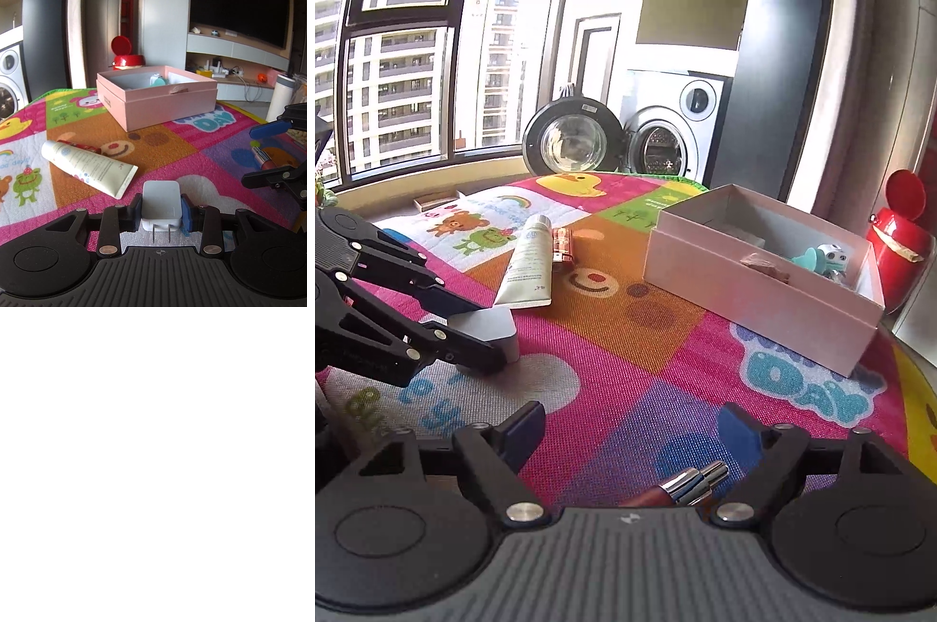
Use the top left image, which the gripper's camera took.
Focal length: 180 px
Between the white charger seen at <161, 205> and the bench mat seen at <159, 156>, the lens is nearest to the white charger.
The segment joining the white charger seen at <161, 205> and the bench mat seen at <159, 156> has a length of 10.2 centimetres.
From the spot at pixel <49, 85> to the spot at pixel <45, 197> it is 120.2 centimetres.
The camera sees the spot at pixel <282, 29> at a depth of 151.5 centimetres.
The camera sees the spot at pixel <279, 57> at a depth of 174.0 centimetres.
